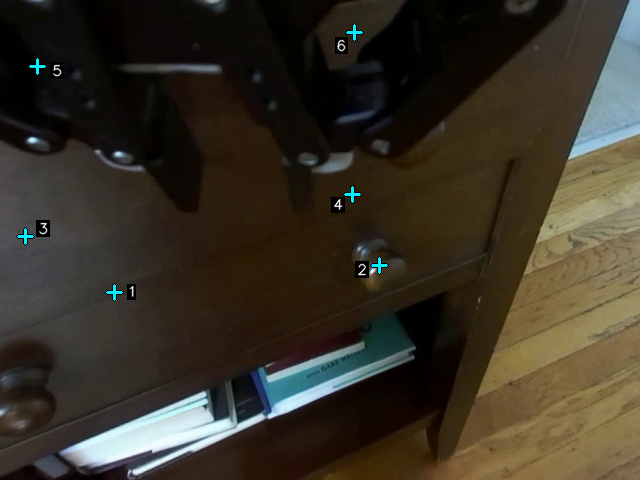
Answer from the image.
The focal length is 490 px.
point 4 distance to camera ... 0.229 m
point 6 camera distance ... 0.178 m
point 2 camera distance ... 0.261 m
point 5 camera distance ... 0.121 m
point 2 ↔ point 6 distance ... 0.124 m
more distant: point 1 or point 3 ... Point 1
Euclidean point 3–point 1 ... 0.047 m
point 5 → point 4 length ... 0.138 m
